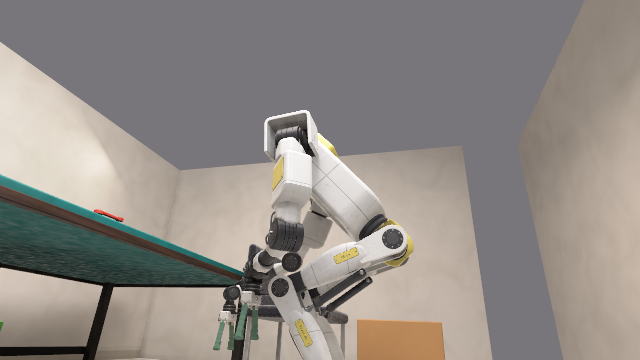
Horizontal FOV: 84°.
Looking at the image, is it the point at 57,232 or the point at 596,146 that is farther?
the point at 596,146

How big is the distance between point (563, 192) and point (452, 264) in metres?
1.336

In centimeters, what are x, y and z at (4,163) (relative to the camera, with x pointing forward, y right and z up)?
(313.4, -277.8, 14.5)

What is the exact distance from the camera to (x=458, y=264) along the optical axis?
3934 mm

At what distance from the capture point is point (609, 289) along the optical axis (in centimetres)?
251.4

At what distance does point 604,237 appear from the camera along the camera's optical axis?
2.530 metres

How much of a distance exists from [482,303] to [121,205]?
429.2cm

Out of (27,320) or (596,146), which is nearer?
(596,146)

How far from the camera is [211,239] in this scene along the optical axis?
4864mm

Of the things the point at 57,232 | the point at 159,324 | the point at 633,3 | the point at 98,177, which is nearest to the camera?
the point at 57,232

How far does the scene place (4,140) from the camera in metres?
3.147

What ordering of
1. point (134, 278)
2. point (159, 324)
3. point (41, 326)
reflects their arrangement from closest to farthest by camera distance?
point (134, 278), point (41, 326), point (159, 324)

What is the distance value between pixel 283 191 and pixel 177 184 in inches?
184.82

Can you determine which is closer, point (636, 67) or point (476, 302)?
point (636, 67)

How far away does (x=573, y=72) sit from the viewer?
2814mm

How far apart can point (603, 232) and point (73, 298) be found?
477.8cm

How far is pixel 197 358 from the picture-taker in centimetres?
424.8

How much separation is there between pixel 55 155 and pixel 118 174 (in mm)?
805

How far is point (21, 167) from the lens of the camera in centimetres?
326.9

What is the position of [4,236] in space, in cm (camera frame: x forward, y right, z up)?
(181.4, -160.8, -28.8)

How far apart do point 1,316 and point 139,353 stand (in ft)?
5.890

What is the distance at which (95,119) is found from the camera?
4.082 metres

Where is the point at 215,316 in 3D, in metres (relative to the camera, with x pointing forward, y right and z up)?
(4.404, -1.293, -1.689)
